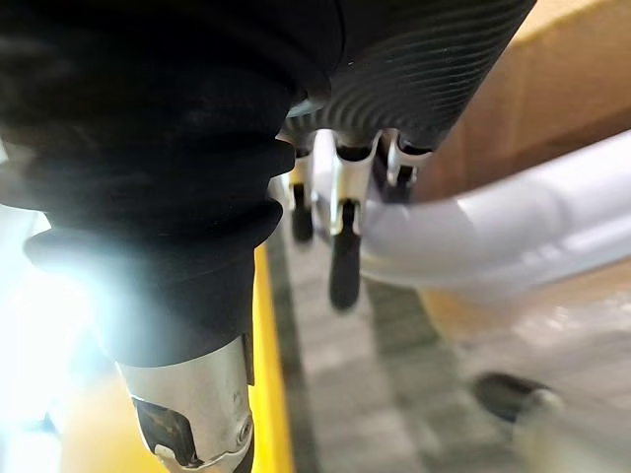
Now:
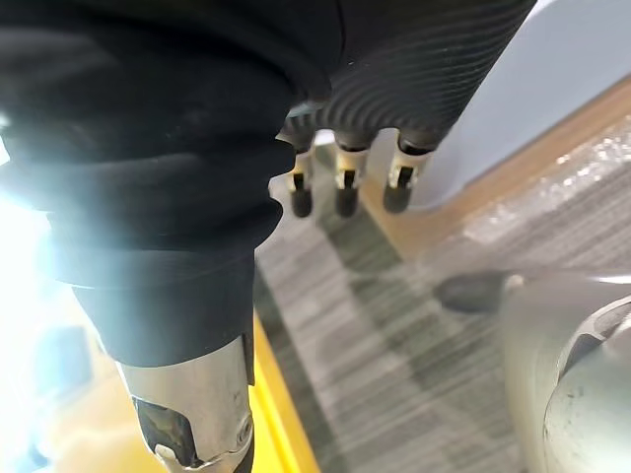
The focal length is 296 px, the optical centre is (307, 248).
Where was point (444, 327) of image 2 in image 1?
[472, 425]
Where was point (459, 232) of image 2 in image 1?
[508, 325]
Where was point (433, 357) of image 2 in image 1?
[450, 453]
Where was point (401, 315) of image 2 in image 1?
[425, 396]
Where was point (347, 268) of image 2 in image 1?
[377, 327]
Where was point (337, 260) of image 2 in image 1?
[371, 317]
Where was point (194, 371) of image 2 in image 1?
on the gripper
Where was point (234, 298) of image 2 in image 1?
on the gripper
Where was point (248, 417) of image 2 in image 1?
on the gripper
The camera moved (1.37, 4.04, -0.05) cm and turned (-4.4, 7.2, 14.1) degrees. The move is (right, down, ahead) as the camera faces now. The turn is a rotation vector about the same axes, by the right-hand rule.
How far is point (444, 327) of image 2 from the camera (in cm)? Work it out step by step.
In image 1: (472, 425)
Lens distortion: small
Corrected for the turn = (472, 425) rotated by (4.4, -7.2, -14.1) degrees = (453, 350)
Shift in y = 350 − 327 = 23 px
Pixels from centre = 350 − 248 = 102 px
Depth = (focal length × move down − pixels from centre × move ahead) ÷ shift = (296 × 4.04 − 102 × (-0.05)) ÷ 23 = (1195.84 − (-5.1)) ÷ 23 = 1200.94 ÷ 23 = 52.2 cm
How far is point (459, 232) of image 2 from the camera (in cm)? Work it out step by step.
In image 1: (508, 325)
Lens distortion: small
Corrected for the turn = (508, 325) rotated by (4.4, -7.2, -14.1) degrees = (465, 254)
Shift in y = 254 − 232 = 22 px
Pixels from centre = 254 − 248 = 6 px
Depth = (focal length × move down − pixels from centre × move ahead) ÷ shift = (296 × 4.04 − 6 × (-0.05)) ÷ 22 = (1195.84 − (-0.3)) ÷ 22 = 1196.14 ÷ 22 = 54.4 cm
